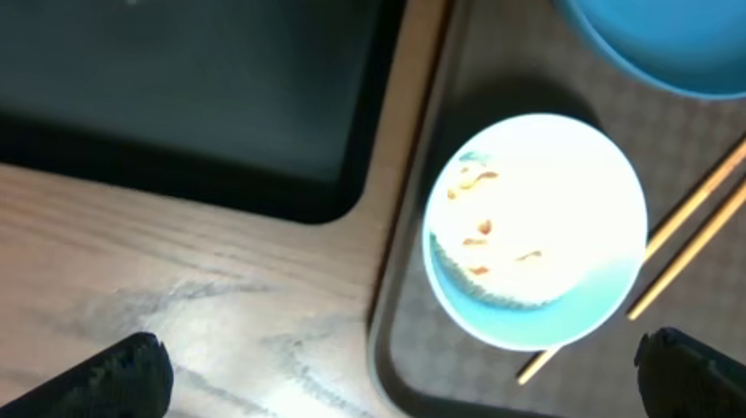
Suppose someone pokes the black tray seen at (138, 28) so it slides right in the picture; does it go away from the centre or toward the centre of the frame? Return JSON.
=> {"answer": "toward the centre"}
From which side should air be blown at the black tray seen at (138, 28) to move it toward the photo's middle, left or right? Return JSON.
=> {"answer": "left"}
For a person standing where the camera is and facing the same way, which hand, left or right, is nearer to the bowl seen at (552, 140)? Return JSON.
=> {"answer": "right"}
